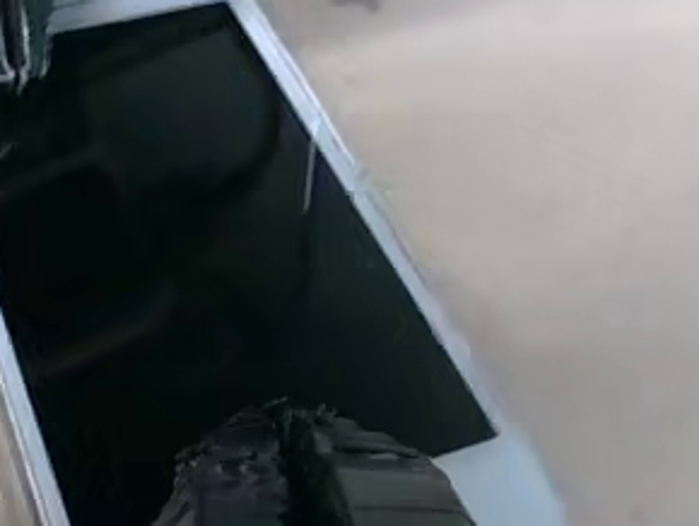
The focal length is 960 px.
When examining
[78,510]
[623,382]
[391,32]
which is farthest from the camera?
[391,32]

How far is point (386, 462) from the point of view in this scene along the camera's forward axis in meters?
0.081

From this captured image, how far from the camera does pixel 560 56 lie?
0.181 meters

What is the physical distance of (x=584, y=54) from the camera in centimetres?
18.3

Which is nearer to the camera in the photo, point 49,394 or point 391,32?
point 49,394

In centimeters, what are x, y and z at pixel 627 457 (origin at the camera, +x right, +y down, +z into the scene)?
(3.7, 2.6, 13.2)

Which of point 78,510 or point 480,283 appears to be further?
point 480,283

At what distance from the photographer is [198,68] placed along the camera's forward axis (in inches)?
6.19

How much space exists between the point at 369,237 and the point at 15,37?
0.195ft

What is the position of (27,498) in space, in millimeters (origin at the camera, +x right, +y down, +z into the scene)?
(-38, 28, 107)

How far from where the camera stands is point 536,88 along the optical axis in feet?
0.575

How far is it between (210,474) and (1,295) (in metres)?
0.059

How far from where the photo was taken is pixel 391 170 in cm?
15.6

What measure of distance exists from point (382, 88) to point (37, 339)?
0.076 meters

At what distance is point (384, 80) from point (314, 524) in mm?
109

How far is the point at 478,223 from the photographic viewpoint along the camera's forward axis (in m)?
0.153

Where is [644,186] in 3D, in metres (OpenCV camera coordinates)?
(0.047, -0.012, 0.165)

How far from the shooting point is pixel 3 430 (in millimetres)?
112

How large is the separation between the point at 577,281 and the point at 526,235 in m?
0.010

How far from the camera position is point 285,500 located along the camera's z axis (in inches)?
2.93

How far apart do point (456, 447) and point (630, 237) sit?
0.175 ft

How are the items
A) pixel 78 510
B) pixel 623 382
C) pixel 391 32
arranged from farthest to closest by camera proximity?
pixel 391 32 → pixel 623 382 → pixel 78 510

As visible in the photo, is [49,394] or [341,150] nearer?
[49,394]
